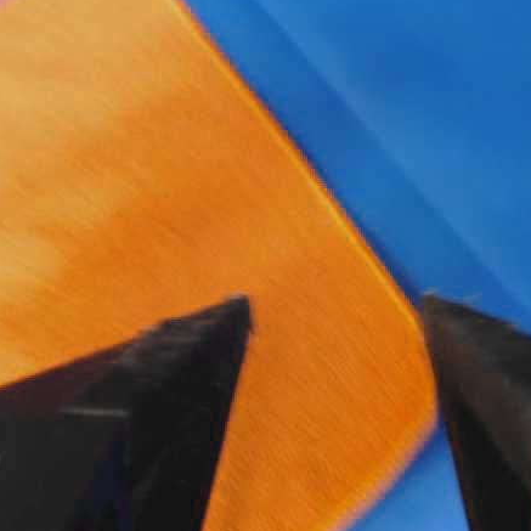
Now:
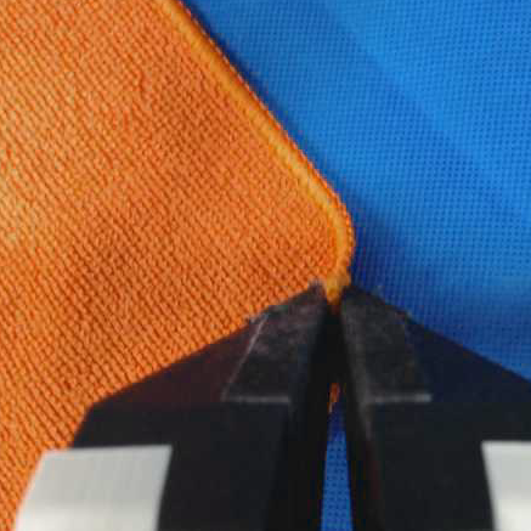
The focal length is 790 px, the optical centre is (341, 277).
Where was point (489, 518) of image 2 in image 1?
on the gripper
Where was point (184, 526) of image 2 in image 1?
on the gripper
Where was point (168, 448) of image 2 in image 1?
on the gripper
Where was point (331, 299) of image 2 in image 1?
on the gripper
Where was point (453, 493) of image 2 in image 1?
on the gripper
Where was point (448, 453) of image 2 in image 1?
on the gripper
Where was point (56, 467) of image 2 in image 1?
on the gripper
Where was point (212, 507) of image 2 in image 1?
on the gripper
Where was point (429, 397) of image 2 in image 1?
on the gripper
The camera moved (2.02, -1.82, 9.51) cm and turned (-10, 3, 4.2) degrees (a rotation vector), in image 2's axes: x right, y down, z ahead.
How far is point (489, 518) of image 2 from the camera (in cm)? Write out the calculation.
Match in image 1: it moves with the camera, so can't triangulate
Estimated depth ≈ 7.5 cm
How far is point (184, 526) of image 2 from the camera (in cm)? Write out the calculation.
Match in image 1: it moves with the camera, so can't triangulate
Estimated depth ≈ 7.6 cm
